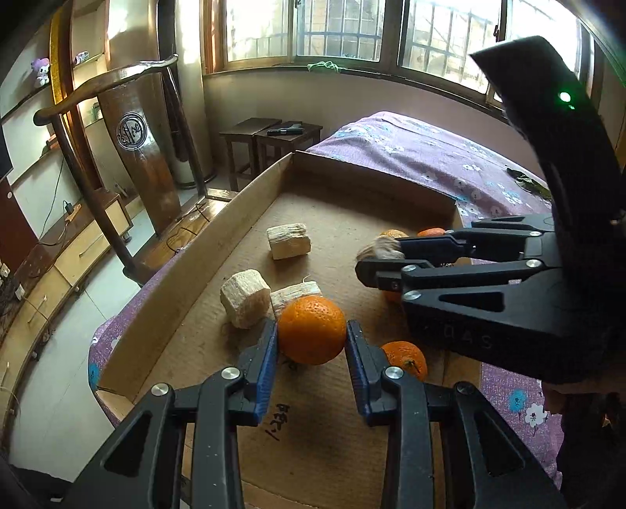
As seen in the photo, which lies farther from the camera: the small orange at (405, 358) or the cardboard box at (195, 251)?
The cardboard box
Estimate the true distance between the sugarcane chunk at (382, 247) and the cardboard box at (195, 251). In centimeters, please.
13.3 centimeters
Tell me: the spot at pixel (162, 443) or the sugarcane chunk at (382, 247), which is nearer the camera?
The spot at pixel (162, 443)
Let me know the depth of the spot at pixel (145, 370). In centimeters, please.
12.4 centimeters
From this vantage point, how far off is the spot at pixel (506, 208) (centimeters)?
28.3 centimeters
